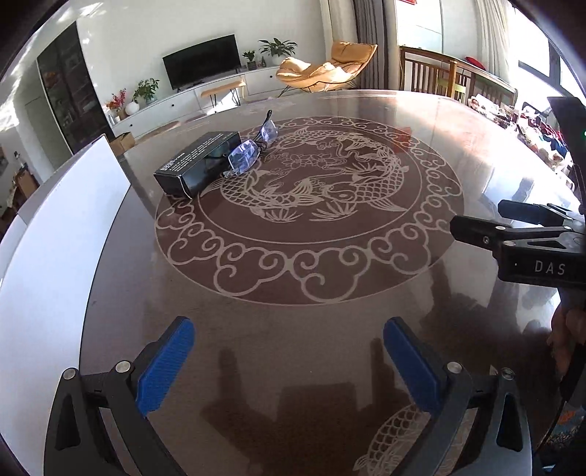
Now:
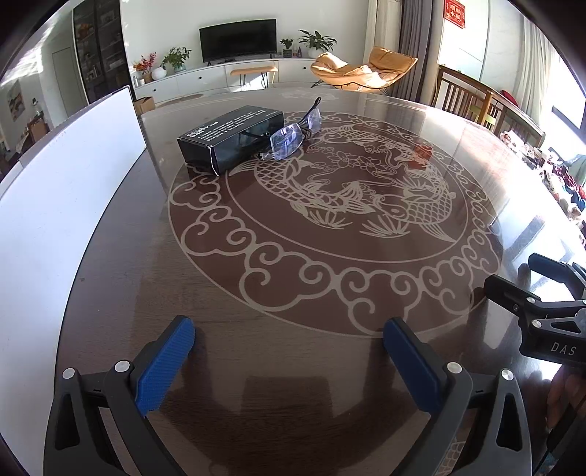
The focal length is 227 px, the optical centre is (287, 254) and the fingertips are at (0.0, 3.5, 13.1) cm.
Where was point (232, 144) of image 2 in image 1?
[199, 170]
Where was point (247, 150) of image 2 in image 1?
[213, 171]
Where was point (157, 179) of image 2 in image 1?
[145, 209]
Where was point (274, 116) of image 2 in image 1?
[231, 137]
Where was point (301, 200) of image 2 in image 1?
[259, 205]
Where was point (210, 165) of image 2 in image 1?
[183, 191]
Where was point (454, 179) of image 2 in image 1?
[408, 154]
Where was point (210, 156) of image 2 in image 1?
[181, 184]
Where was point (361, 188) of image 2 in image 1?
[311, 183]
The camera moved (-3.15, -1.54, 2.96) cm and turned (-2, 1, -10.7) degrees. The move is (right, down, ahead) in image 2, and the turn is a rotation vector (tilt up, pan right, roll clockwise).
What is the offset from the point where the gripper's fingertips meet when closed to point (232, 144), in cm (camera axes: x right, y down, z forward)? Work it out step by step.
Same point in image 1: (199, 170)
Lens distortion: too large to triangulate
Depth ≈ 18.6 cm
Right of the camera ≈ -5.1 cm
Down from the camera ≈ -10.0 cm
Offset = (right, down, depth) − fingertips = (-5.1, -10.0, 18.6) − (0.0, 3.5, 13.1) = (-5.1, -13.5, 5.5) cm
Would closing now pinch that exact spot? no
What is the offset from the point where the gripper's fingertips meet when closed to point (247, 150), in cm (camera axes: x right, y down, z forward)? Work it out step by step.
Same point in image 1: (213, 171)
Lens distortion: too large to triangulate
Depth ≈ 20.5 cm
Right of the camera ≈ -4.0 cm
Down from the camera ≈ -10.2 cm
Offset = (right, down, depth) − fingertips = (-4.0, -10.2, 20.5) − (0.0, 3.5, 13.1) = (-4.0, -13.7, 7.4) cm
Would closing now pinch that exact spot? no
